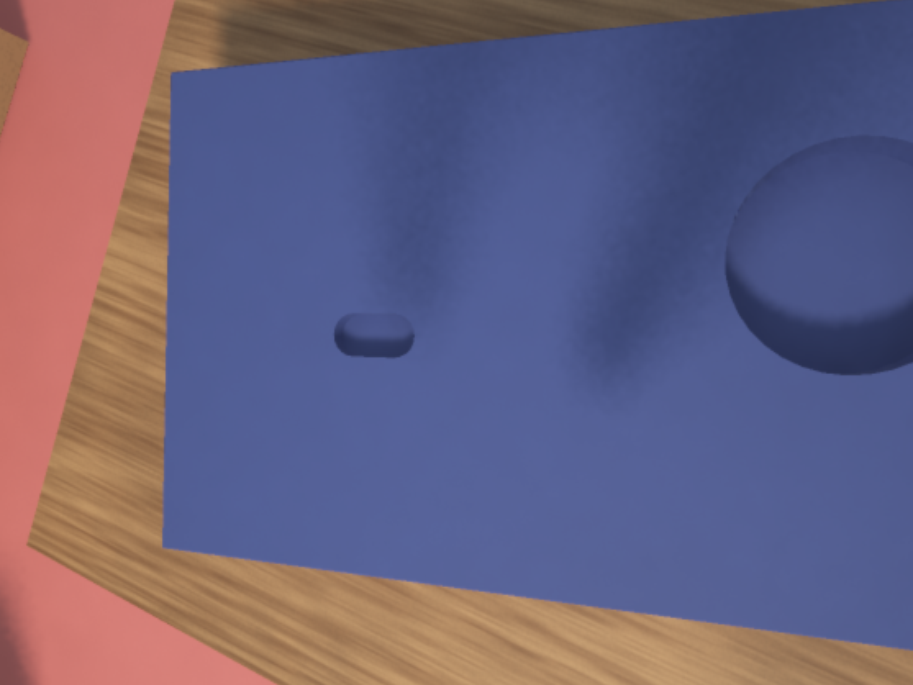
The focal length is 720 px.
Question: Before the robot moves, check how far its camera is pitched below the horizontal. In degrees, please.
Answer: About 73°.

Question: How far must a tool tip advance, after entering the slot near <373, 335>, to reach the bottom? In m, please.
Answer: About 0.005 meters.

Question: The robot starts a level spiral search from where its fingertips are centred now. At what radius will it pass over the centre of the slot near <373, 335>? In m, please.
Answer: About 0.069 meters.

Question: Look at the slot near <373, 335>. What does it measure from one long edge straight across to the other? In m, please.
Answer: About 0.010 meters.

